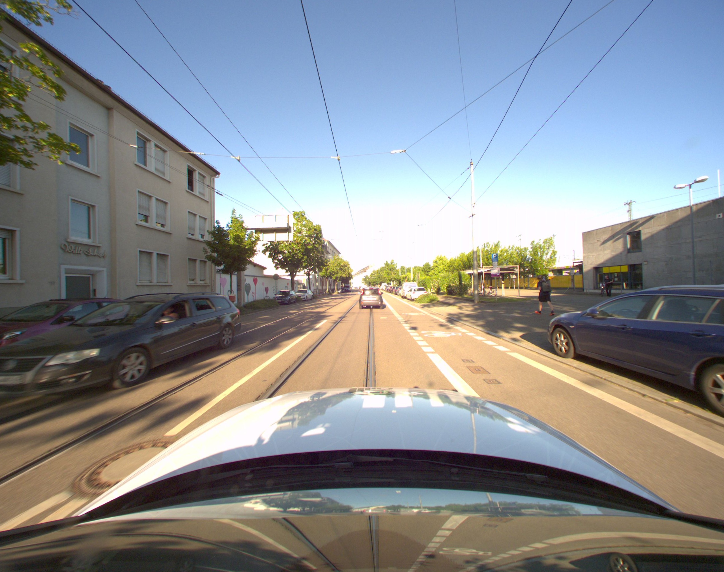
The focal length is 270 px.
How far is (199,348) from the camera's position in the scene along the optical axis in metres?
5.94

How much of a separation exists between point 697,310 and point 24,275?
17.3 metres

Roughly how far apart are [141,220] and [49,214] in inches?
188

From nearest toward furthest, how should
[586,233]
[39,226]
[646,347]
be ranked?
1. [646,347]
2. [39,226]
3. [586,233]

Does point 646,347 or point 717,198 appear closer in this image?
point 646,347

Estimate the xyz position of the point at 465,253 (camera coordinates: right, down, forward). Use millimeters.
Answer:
(26589, -8317, 73456)

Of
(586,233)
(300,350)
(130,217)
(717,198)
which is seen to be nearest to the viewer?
(300,350)

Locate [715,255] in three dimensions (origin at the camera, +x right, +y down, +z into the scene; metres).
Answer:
(24.14, -1.94, 18.79)

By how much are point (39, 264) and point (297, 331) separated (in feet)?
32.2

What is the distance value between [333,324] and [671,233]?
28131mm

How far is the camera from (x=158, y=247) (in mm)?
15424

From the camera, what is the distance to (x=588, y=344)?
16.5 ft

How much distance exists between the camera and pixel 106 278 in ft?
41.4

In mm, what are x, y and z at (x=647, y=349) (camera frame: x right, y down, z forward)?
(4036, 929, 3904)

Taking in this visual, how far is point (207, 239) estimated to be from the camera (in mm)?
20132

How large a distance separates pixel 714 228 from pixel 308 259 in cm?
3422

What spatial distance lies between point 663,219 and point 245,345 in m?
31.9

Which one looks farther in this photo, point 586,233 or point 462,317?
point 586,233

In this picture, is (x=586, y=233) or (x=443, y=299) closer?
(x=443, y=299)

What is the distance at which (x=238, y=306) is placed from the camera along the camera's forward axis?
316 inches

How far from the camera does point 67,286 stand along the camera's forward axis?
11.1m

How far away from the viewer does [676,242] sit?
21.2 meters

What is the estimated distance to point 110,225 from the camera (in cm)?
1283
